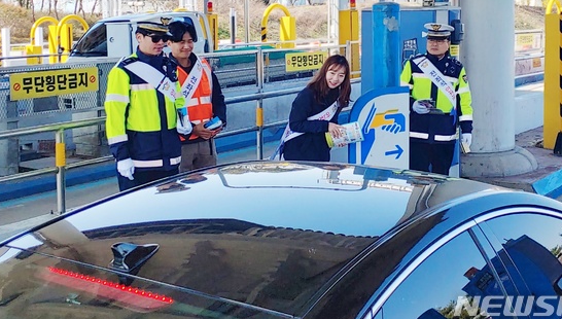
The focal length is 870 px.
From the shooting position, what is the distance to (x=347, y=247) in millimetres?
2541

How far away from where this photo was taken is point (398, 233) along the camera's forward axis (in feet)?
8.50

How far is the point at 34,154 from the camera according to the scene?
33.3 feet

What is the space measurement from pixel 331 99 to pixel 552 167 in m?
4.46

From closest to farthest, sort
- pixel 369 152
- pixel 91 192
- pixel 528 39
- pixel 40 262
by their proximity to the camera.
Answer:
1. pixel 40 262
2. pixel 369 152
3. pixel 91 192
4. pixel 528 39

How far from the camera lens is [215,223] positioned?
2.78 meters

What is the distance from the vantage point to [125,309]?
2393mm

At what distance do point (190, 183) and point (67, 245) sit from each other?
1.93ft

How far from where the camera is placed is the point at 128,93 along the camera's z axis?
568 cm

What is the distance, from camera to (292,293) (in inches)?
92.2

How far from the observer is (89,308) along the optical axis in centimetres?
244

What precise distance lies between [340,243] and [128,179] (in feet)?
11.4

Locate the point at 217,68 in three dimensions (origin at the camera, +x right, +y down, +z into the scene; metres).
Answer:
(-1.03, -1.49, 14.27)

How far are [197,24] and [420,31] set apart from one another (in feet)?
25.1

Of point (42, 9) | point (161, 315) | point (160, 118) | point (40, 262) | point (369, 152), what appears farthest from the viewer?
point (42, 9)

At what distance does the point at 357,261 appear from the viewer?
244 cm

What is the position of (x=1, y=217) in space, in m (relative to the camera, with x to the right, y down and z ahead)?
(-2.44, 0.51, 7.63)

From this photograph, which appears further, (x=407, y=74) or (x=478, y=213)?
(x=407, y=74)

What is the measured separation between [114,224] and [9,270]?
0.36m

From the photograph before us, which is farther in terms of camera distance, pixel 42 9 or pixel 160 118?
pixel 42 9

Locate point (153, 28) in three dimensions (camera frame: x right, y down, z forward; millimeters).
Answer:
(-821, -848, 5637)

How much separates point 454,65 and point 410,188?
179 inches

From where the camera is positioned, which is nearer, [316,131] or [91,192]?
[316,131]
